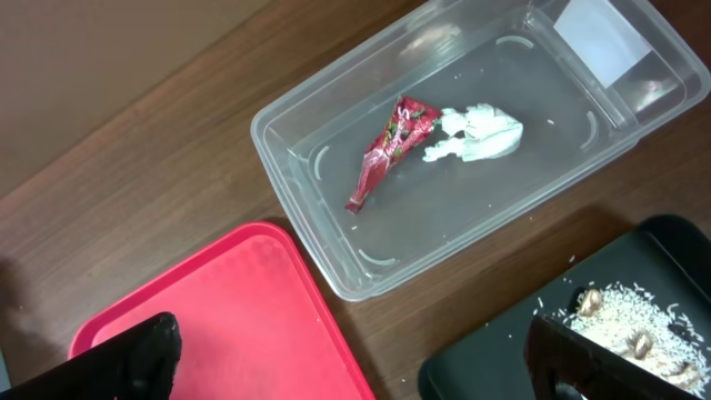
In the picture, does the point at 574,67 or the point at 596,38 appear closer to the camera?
the point at 596,38

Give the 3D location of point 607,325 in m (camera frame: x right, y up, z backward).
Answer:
(0.233, -0.115, -0.326)

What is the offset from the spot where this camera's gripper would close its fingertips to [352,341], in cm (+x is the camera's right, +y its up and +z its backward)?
(0.1, -11.1, -27.2)

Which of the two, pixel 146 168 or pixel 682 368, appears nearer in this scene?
pixel 682 368

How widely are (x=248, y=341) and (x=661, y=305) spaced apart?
1.309ft

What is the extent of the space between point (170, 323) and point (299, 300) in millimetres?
301

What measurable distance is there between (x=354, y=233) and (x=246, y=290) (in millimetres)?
136

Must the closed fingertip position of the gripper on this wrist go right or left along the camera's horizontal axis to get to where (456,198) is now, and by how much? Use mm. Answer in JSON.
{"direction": "right", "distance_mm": 106}

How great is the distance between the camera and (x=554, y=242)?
1.143 feet

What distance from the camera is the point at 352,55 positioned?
1.023ft

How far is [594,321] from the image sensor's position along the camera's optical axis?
0.328 meters

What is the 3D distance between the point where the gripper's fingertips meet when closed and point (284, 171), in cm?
24.9

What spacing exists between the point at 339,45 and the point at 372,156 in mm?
155

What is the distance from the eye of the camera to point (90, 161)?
0.469 meters

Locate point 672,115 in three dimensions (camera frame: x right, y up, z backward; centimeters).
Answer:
(24.5, 6.4, -27.3)

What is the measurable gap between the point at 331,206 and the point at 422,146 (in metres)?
0.117

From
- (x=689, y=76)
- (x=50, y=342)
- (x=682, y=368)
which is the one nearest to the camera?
(x=689, y=76)

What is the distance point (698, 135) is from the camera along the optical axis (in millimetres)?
342

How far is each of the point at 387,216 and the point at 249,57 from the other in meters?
0.268

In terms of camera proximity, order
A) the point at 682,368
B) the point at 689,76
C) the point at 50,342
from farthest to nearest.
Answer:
the point at 50,342, the point at 682,368, the point at 689,76

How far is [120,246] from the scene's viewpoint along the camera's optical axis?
43.8 centimetres

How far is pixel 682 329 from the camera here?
1.034 feet

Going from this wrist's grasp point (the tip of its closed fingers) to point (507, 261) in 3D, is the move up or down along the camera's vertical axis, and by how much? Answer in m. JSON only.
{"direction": "down", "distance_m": 0.027}

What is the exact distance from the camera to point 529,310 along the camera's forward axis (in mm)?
341

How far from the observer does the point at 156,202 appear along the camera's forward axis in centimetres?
44.0

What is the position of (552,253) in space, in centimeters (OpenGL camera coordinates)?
(19.4, -5.3, -34.7)
